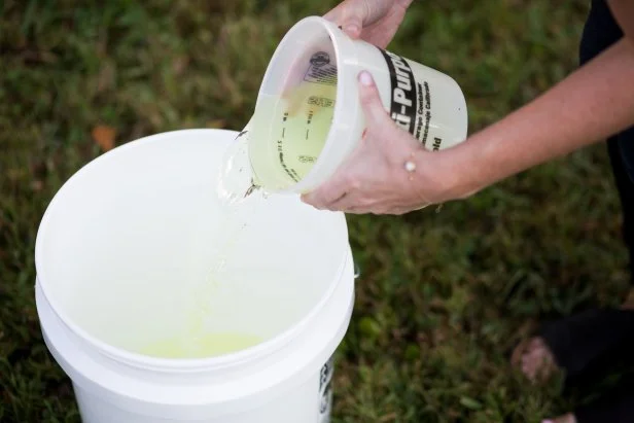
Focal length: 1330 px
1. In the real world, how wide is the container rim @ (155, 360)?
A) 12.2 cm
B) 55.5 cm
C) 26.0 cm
C) 26.0 cm
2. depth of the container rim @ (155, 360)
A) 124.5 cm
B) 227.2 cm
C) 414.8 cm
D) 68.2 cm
A) 124.5 cm
